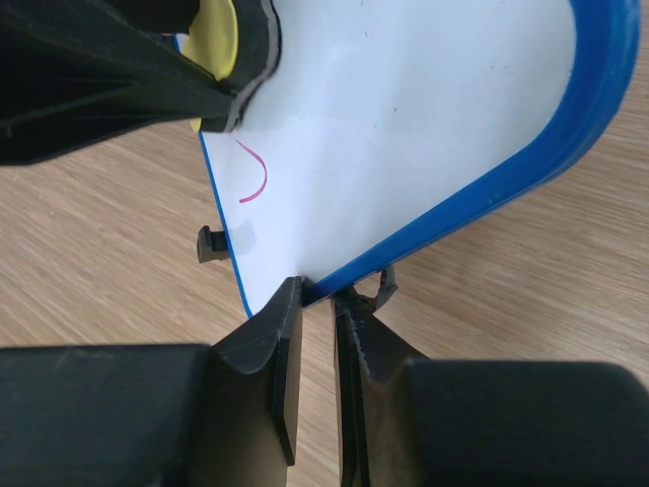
Which is at less depth: the spot at pixel <183, 47> or the spot at pixel <389, 367>? -> the spot at pixel <389, 367>
Judging by depth only, is the spot at pixel <288, 103> nearer to the viewer than the spot at pixel <443, 53>? True or false? -> false
Give me the range from the camera to the spot at pixel <224, 27>. -> about 129 mm
Can you see whether the spot at pixel <355, 88> or the spot at pixel <129, 212> is farther from the camera? -> the spot at pixel <129, 212>
What is the true 3D distance from the spot at pixel <224, 27> to the spot at pixel <129, 212>? -> about 217 mm
